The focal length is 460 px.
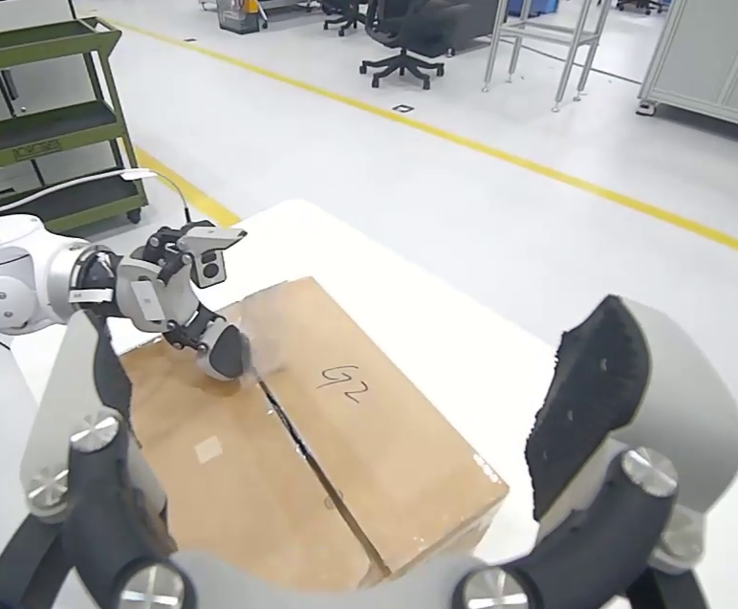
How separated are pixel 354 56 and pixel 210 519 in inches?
164.71

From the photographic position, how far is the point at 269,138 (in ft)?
8.48

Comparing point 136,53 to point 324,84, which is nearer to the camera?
point 324,84

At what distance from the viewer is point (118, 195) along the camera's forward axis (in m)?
1.71

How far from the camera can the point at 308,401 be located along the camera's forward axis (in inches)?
16.58

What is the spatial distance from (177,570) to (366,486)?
0.33 meters

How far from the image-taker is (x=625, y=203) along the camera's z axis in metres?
2.24

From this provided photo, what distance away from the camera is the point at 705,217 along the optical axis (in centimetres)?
217.5

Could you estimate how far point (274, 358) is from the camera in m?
0.45

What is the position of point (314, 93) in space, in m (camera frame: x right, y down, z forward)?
(-0.413, -1.469, 3.134)

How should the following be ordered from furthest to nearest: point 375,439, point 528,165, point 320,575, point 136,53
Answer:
point 136,53 > point 528,165 > point 375,439 > point 320,575

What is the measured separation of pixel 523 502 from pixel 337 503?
26.4cm

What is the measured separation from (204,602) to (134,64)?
14.855 feet

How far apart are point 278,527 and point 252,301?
0.25 meters

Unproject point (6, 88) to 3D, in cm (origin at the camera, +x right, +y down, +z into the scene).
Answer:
(-131.2, -77.4, 149.1)

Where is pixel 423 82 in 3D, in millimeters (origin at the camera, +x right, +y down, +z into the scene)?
(367, -1641, 3372)

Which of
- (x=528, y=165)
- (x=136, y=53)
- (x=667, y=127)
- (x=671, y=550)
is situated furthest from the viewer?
(x=136, y=53)

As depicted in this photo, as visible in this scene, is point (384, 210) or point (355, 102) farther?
point (355, 102)

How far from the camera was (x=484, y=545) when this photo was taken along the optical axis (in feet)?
1.61

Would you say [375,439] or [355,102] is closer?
[375,439]

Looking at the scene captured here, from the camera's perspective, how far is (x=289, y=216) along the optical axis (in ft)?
3.00

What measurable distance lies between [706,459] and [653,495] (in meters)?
0.01

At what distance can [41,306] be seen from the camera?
0.38 m
